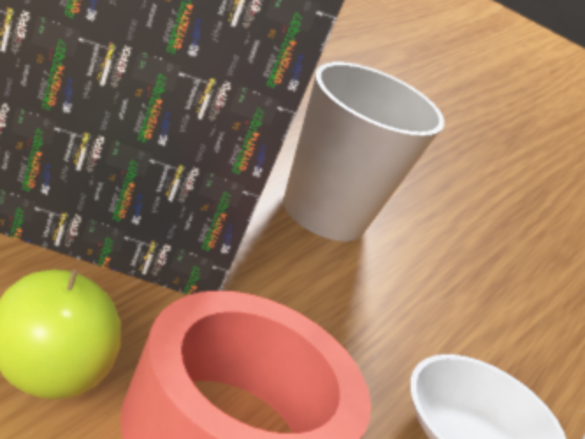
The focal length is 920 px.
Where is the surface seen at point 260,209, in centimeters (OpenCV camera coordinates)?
(-2.2, -0.7, 62.3)

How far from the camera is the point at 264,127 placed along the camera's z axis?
1.510 ft

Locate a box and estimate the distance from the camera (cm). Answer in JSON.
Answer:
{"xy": [150, 37], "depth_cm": 43.7}

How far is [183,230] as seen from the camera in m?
0.493

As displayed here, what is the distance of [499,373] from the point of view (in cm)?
53.1

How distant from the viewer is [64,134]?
464 millimetres

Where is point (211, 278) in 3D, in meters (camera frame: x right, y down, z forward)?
(-0.045, 0.033, 0.509)

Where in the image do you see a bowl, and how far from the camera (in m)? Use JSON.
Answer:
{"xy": [487, 422], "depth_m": 0.519}

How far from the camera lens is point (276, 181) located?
2.174 feet

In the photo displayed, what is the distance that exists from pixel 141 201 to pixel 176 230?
26 millimetres

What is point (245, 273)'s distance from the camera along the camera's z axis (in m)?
0.555

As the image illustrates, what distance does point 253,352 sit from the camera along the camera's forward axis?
457 mm

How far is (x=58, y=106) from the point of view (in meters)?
0.456

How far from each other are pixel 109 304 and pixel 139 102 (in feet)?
0.352
